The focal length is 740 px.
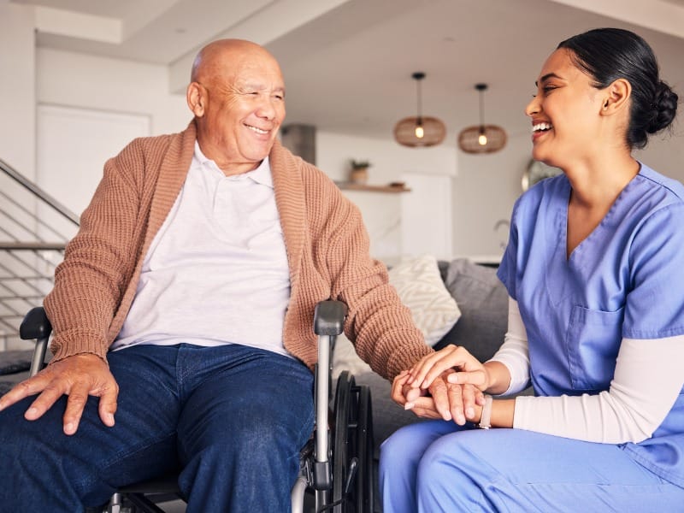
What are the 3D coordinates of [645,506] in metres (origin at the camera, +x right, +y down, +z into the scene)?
(0.46, 0.38, 1.12)

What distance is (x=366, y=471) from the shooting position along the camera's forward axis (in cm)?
158

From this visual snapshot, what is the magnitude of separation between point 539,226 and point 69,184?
5.99m

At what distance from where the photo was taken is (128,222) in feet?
5.38

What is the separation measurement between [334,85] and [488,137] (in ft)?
5.47

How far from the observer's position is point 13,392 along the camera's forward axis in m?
1.28

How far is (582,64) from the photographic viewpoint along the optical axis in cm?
126

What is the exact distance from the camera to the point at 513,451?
3.72 feet

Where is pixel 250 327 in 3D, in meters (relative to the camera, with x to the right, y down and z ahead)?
(-0.19, 0.15, 1.56)

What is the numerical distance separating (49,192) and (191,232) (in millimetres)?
5316

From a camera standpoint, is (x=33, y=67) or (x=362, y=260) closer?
(x=362, y=260)

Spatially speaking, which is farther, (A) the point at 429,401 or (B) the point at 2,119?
(B) the point at 2,119

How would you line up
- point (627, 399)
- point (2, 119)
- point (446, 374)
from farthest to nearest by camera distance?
point (2, 119)
point (446, 374)
point (627, 399)

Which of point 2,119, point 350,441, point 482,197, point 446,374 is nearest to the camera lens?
point 446,374

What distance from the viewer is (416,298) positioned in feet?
8.31

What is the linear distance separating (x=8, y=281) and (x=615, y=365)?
5.33 meters

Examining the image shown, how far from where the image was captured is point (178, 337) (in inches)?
60.8

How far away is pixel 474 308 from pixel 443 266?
1.23 feet

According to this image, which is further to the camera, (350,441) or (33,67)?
(33,67)

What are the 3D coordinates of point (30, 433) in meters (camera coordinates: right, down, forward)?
(-0.53, 0.30, 1.27)

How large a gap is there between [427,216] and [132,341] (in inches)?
391

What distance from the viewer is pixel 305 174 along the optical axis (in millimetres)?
1747

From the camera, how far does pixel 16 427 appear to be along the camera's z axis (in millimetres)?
1273
